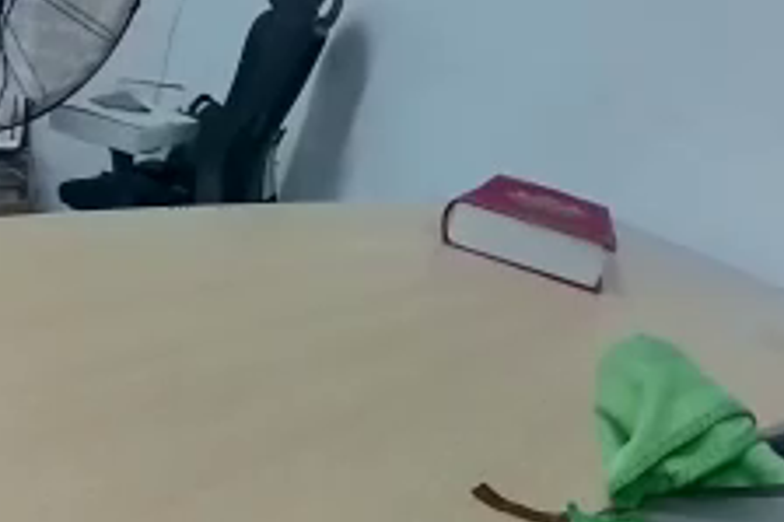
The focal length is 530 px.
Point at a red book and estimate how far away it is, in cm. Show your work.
Pixel: (533, 225)
Edges: (453, 201), (609, 251)
Apparent size = √((609 − 453)² + (251 − 201)²) = 164 px
Actual size ≈ 16.3 cm
Distance = focal length × actual size ÷ apparent size = 530 × 16.3 ÷ 164 = 52.7 cm
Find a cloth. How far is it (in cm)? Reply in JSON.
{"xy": [673, 432], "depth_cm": 17.4}
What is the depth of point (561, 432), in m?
0.281
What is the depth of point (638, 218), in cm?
103.1
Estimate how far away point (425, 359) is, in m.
0.322
